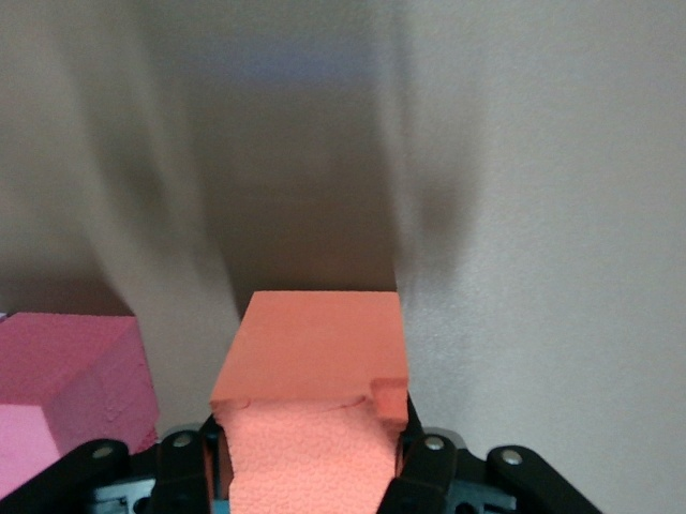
[request] I need to know which of point [81, 428] and point [561, 39] is farther from the camera. Return JSON.
[reply] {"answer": "point [81, 428]"}
[request] From where this photo was taken, how far away is point [502, 218] in mm? Return JSON.
[reply] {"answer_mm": 158}
[request] i need the depth for point [475, 26]
Give it in mm. Return JSON.
[reply] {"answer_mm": 134}
[request] What's the camera's distance to point [283, 384] in mm? Return JSON.
[reply] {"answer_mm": 120}
[request] What's the distance from my viewpoint to point [407, 287] in mm? Return JSON.
[reply] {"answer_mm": 172}
[request] In the actual world, point [81, 428] is how far from point [502, 218] in mm? Return JSON.
[reply] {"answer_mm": 179}
[request] please estimate depth for point [446, 323]
Give it in mm. Return JSON.
[reply] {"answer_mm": 177}
[request] Estimate the distance that separates point [475, 26] and point [407, 287]. Give it in mm. Return JSON.
[reply] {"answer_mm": 97}
